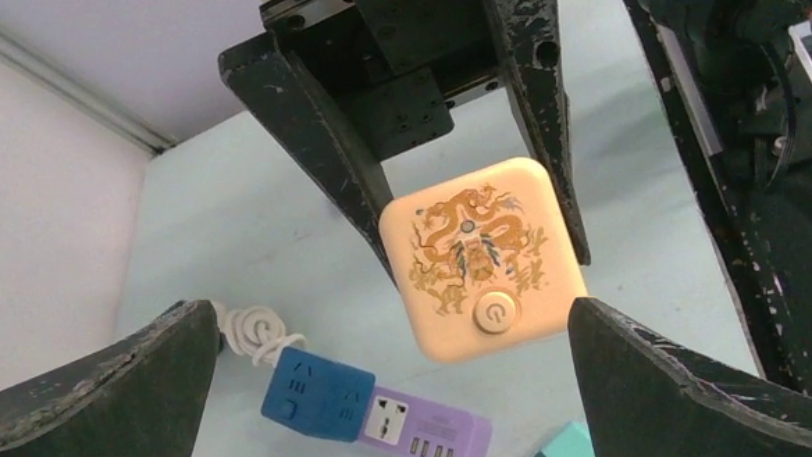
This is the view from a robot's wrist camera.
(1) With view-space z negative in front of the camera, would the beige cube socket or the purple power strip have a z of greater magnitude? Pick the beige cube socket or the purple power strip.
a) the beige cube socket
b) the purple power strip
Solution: b)
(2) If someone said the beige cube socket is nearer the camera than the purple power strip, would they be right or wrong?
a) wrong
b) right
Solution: b)
